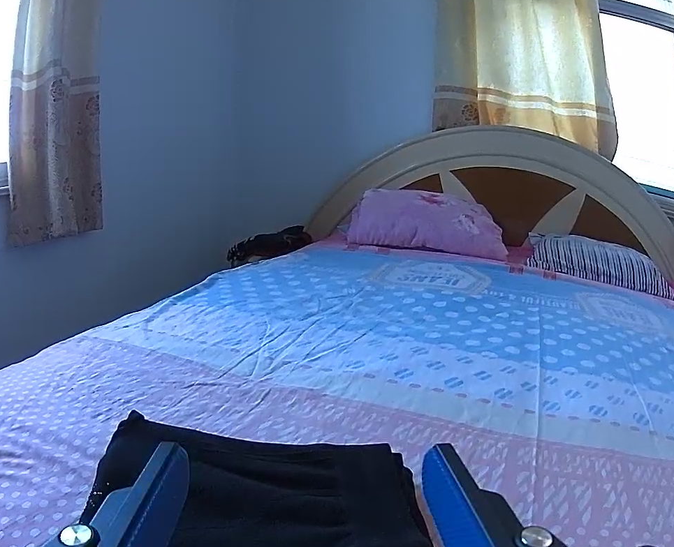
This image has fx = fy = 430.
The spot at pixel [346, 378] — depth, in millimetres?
600 mm.

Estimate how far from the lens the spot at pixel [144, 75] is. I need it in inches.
64.0 in.

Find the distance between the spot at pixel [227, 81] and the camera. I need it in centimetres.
216.4 cm.

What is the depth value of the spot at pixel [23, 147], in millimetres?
1114 mm.

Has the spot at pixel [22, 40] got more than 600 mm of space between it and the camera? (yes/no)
Yes.

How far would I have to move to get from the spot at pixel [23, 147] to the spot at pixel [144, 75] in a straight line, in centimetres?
70.9 cm.

